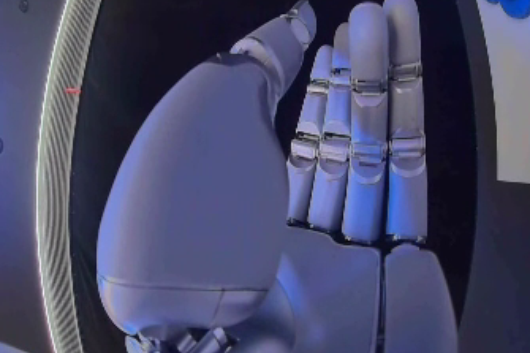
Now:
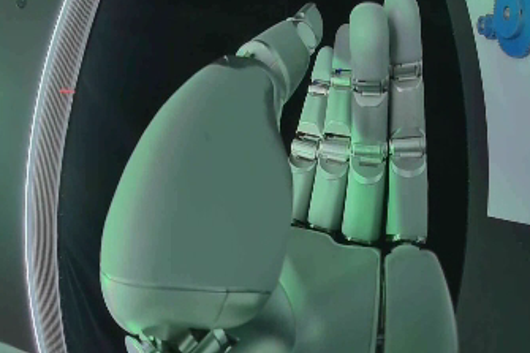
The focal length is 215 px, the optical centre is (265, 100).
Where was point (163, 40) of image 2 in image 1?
[168, 31]
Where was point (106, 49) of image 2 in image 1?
[111, 46]
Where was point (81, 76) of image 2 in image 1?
[87, 75]
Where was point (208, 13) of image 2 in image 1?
[211, 0]
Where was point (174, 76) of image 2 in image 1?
[180, 65]
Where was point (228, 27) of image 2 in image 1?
[232, 13]
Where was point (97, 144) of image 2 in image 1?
[106, 140]
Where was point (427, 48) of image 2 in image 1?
[431, 22]
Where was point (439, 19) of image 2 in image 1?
out of view
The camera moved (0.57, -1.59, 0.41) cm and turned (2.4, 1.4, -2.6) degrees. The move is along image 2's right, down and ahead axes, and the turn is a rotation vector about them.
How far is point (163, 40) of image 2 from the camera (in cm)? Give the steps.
In image 1: (168, 31)
Lens distortion: too large to triangulate
Depth by eye ≈ 80.2 cm
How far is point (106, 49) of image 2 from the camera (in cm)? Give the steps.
In image 1: (111, 46)
Lens distortion: too large to triangulate
Depth by eye ≈ 99.0 cm
